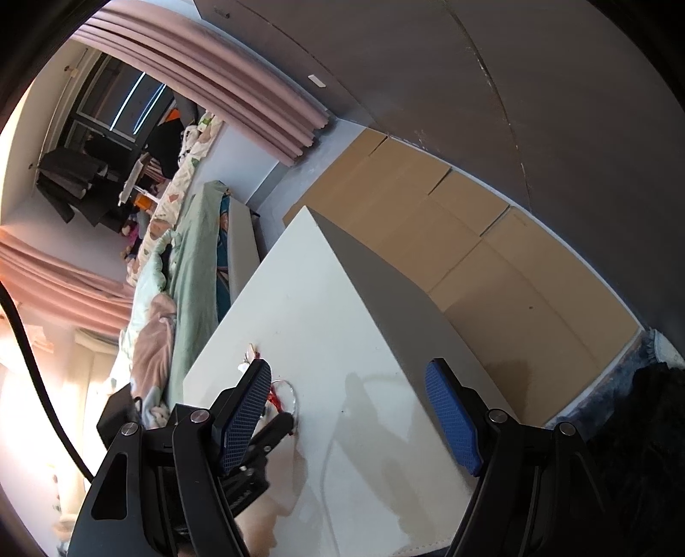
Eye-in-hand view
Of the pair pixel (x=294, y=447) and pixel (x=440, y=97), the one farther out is pixel (x=440, y=97).
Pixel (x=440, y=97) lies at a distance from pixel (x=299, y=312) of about 53.6 centimetres.
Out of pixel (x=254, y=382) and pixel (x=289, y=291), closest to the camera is pixel (x=254, y=382).
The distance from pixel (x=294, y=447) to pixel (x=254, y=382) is 14.6 centimetres.
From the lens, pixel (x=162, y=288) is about 80.9 centimetres away.
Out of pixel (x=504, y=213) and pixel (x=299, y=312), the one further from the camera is pixel (x=504, y=213).
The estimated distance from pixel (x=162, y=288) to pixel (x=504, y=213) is 113.4 centimetres.
